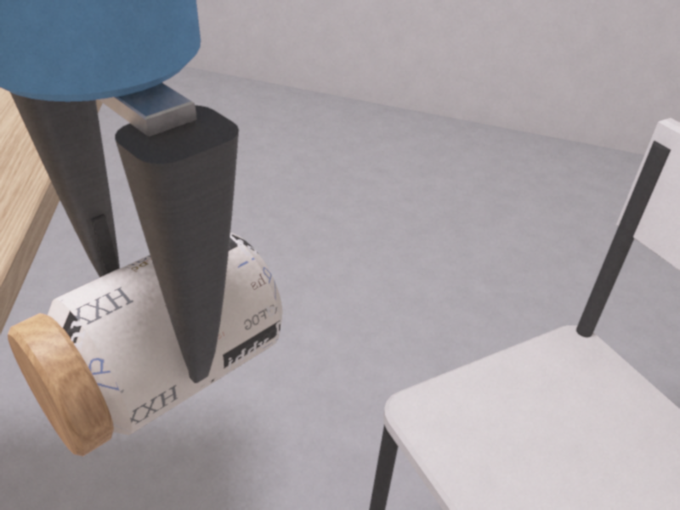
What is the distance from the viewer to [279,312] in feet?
0.91

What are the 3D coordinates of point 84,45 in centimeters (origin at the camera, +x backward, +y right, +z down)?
(-16.3, -6.4, -5.3)

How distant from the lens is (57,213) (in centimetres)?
203.6

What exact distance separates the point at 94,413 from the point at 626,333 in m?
1.79

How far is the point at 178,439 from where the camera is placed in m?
1.42

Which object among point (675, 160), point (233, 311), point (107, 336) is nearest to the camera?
point (107, 336)

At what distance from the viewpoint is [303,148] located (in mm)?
2463

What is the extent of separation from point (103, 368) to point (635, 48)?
257.9 cm

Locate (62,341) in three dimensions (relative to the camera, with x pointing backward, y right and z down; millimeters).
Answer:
(-232, -99, 31)

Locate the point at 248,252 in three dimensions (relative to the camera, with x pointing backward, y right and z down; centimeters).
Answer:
(-27.1, -3.8, -0.1)

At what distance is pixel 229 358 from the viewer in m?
0.27

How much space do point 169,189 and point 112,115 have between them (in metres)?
2.60

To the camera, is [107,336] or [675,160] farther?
[675,160]

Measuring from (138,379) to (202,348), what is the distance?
0.03m

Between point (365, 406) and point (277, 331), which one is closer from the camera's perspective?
point (277, 331)

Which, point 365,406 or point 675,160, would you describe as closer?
point 675,160

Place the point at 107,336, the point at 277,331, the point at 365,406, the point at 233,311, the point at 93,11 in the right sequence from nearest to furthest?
the point at 93,11 < the point at 107,336 < the point at 233,311 < the point at 277,331 < the point at 365,406

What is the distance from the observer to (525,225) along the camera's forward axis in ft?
7.08

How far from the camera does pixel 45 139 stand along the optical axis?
0.24 metres

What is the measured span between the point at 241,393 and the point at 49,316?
1330mm

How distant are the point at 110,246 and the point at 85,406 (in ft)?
0.24

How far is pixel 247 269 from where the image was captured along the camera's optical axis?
0.27 meters

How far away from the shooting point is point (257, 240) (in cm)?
199.9
